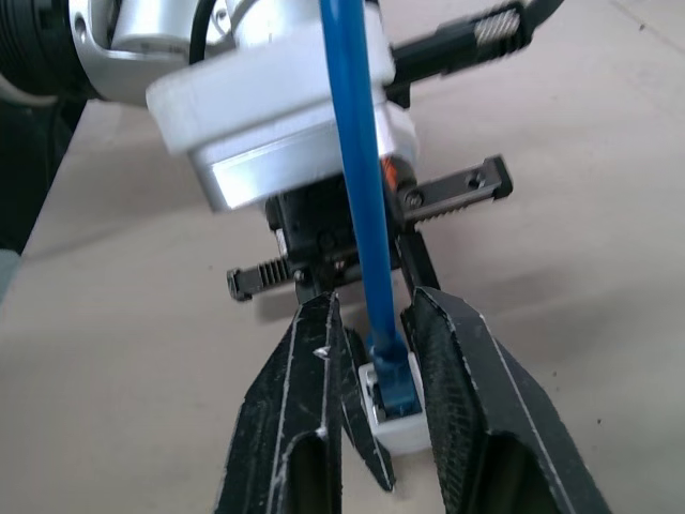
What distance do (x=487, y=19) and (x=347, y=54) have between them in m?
0.09

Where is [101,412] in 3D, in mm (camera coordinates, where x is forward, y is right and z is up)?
(160, -90, -59)

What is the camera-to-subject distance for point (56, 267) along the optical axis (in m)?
0.21

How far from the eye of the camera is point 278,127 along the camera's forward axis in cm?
9.1

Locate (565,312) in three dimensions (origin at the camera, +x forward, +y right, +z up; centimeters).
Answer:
(15.6, 8.5, -2.0)

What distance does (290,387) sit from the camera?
6.7 centimetres

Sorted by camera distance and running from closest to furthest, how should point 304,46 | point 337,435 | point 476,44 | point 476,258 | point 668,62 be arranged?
point 337,435 < point 304,46 < point 476,44 < point 476,258 < point 668,62

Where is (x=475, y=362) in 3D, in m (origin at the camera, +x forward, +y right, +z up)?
(0.067, 0.022, -0.016)

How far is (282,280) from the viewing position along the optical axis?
158mm

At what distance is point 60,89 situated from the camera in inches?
7.28

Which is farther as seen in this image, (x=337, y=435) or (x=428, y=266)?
(x=428, y=266)

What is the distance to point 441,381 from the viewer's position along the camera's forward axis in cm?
7.7

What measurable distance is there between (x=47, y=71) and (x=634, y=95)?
0.29 m

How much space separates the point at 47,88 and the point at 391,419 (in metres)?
0.20

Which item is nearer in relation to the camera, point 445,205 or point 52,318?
point 445,205

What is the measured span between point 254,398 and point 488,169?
0.10 meters

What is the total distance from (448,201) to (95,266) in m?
0.18

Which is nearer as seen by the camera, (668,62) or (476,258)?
(476,258)

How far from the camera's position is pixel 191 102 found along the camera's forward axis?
0.287ft

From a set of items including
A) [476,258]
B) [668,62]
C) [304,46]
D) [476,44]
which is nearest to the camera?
[304,46]

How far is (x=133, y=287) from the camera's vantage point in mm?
200

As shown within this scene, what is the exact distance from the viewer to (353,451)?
137 mm

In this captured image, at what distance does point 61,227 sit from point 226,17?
0.16 metres
